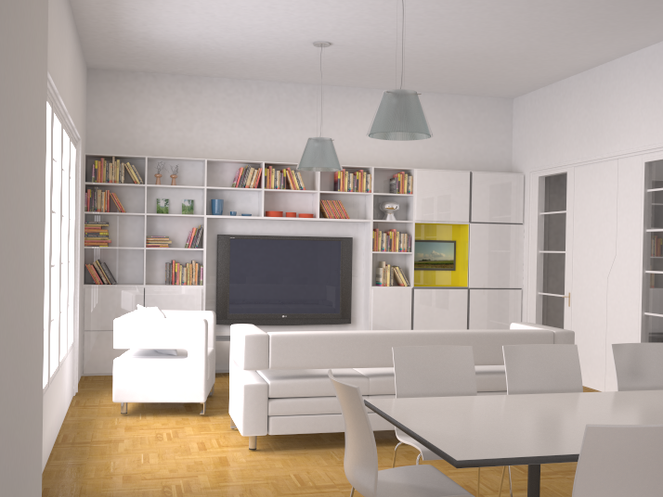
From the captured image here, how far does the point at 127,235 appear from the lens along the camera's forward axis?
9635mm

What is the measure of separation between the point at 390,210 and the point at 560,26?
3.42 meters

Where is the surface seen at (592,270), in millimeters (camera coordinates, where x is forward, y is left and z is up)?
(8865, -2842, -237)

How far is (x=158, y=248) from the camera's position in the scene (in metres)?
9.44

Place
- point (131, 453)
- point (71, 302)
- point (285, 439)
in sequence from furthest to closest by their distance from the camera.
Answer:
point (71, 302) > point (285, 439) > point (131, 453)

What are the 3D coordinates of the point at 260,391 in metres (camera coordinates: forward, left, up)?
(5.85, 0.50, -1.02)

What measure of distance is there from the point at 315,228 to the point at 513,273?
260cm

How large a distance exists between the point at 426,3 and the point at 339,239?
3.92 m

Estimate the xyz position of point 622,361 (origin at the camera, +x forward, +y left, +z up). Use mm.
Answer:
(4825, -1727, -669)

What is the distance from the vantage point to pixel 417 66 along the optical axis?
29.8 feet

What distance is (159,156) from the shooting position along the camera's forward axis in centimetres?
980

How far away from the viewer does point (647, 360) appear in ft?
16.0

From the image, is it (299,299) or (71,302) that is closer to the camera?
(71,302)

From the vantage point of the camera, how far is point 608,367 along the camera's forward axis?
853 centimetres

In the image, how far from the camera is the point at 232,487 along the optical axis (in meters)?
5.01

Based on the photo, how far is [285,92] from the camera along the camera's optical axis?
10149mm

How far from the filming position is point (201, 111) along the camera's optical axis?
991 centimetres

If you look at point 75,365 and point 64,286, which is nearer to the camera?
point 64,286

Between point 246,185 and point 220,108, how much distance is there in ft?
3.41

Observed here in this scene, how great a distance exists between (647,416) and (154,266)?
6978 mm

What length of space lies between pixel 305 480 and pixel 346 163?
227 inches

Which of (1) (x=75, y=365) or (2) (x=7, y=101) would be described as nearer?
(2) (x=7, y=101)

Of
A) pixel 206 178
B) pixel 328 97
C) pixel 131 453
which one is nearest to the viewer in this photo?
pixel 131 453
